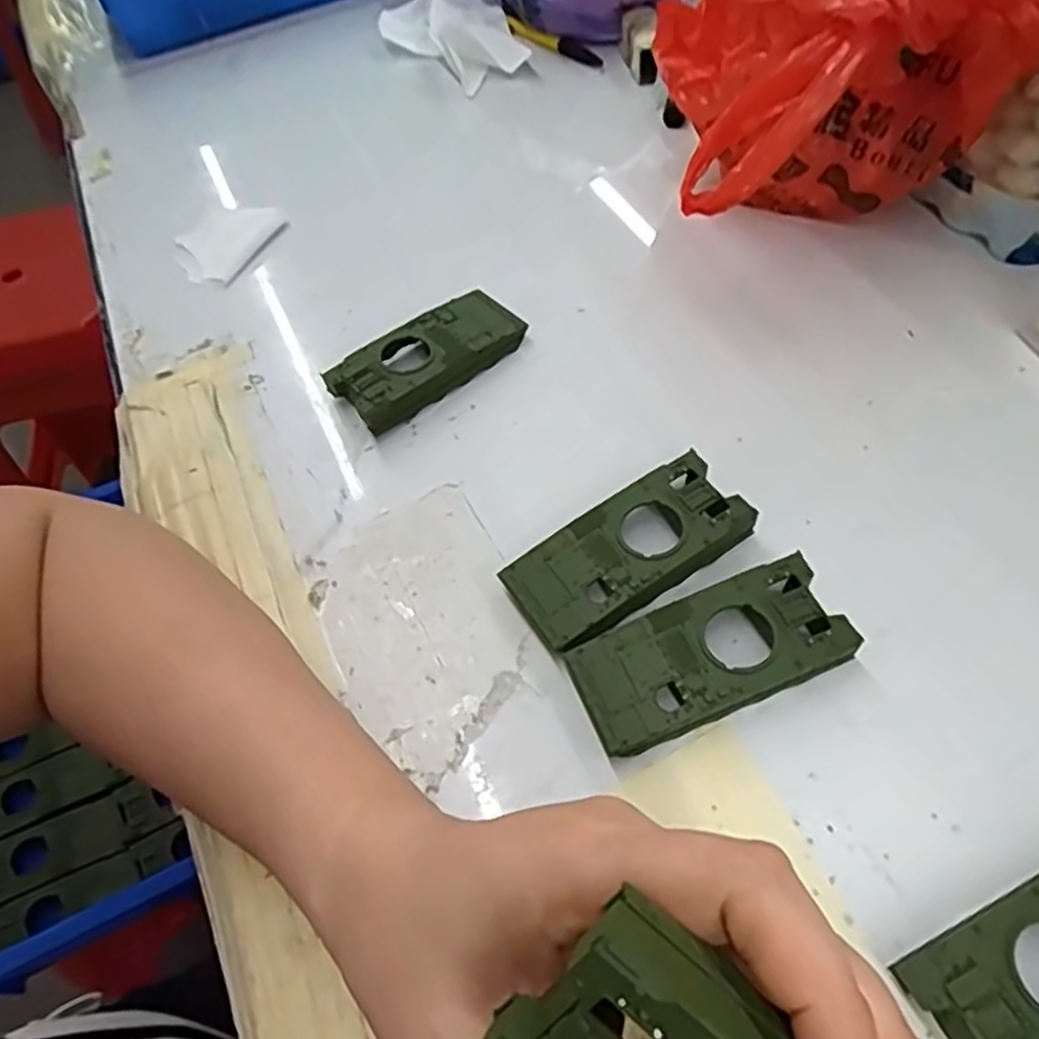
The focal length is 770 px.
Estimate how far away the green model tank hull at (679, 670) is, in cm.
30.0
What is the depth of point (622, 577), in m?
0.321
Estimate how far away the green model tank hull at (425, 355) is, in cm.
41.2
